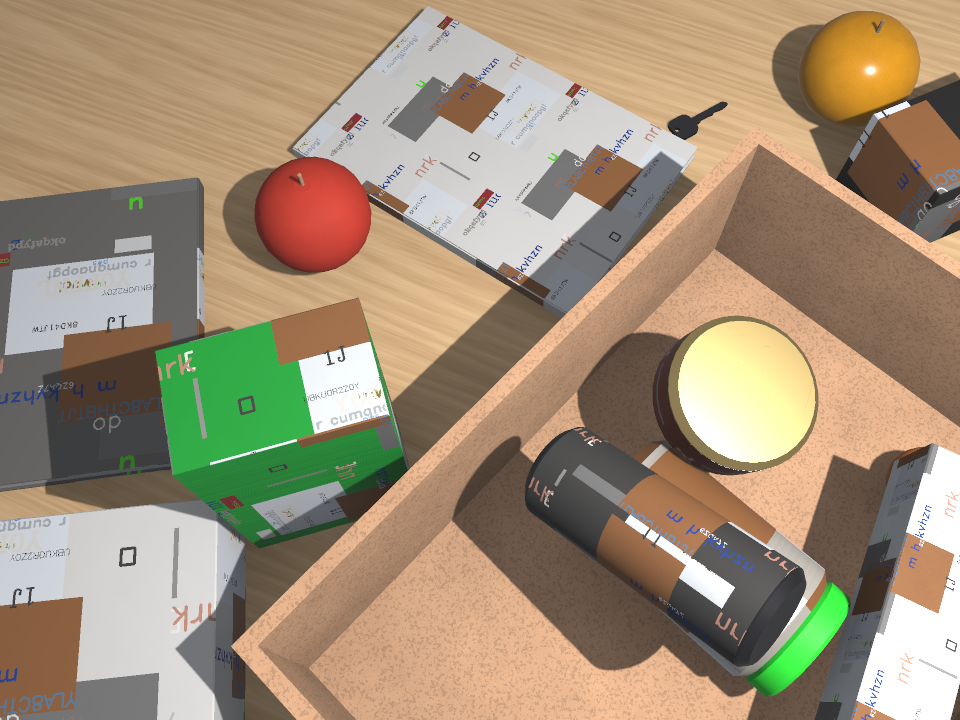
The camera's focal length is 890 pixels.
Seen from the camera, the can at column 735, row 396 lies at a depth of 47 centimetres.
The direct distance between the spot at pixel column 175, row 410 and the key at column 691, row 124 works out to 44 centimetres.
In this photo, of the key at column 691, row 124 and the box at column 283, row 423, the one closer to the camera is the box.
Measured from the camera, the book at column 94, row 327 is 60 centimetres away.
A string stretched from the can at column 735, row 396 to the book at column 94, row 327 would measure 42 centimetres.
From the viewpoint of this photo, the spot at pixel column 283, row 120 is 68 centimetres away.
Of the spot at pixel column 949, row 134 and the spot at pixel column 170, row 681, the more remote from the camera is the spot at pixel column 949, row 134.
